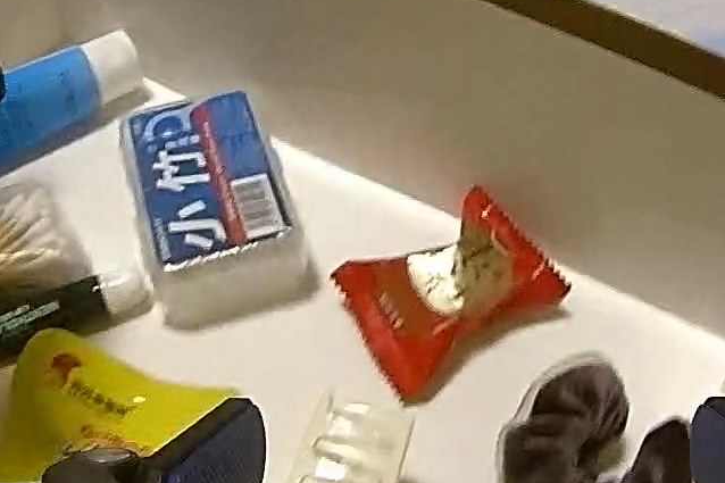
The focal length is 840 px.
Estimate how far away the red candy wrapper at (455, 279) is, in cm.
29.0
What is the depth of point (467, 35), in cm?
25.4
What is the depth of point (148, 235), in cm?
27.5
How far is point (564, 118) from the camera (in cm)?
25.7
